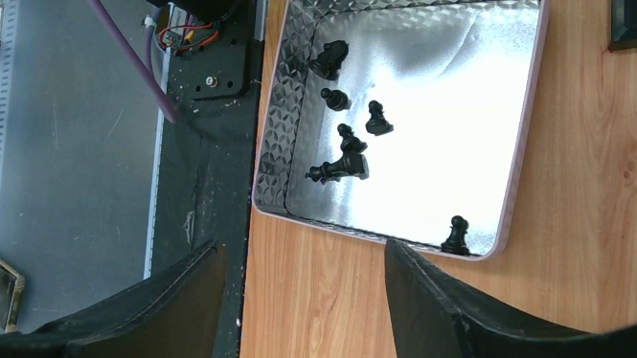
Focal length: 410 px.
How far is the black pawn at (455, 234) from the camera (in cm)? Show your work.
True span ≈ 2.5 cm
Opposite edges: (455, 215), (455, 254)
Span in pixels = 254 - 215 = 39 px
Distance = focal length · true span / span in pixels = 410 · 2.5 / 39 = 26.3 cm
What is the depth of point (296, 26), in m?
0.319
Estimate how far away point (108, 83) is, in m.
0.483
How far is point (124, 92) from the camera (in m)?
0.466
